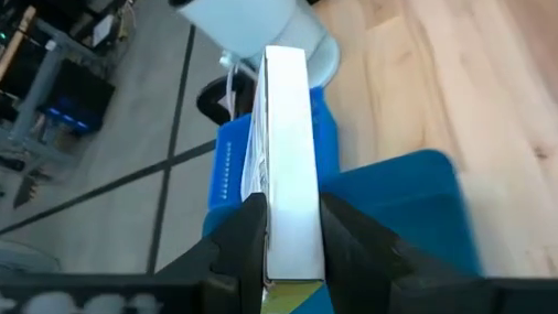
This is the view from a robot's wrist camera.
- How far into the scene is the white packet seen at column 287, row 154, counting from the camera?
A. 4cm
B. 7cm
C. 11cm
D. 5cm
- C
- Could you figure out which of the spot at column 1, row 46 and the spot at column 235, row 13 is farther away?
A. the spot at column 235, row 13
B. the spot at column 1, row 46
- B
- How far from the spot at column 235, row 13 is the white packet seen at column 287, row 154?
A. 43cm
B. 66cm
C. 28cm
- C
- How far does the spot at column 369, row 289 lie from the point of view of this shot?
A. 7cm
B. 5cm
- A
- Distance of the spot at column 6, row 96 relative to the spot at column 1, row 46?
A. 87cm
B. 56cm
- B
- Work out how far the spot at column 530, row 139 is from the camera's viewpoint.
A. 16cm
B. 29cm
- B
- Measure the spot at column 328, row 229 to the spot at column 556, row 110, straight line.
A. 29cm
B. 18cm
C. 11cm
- A
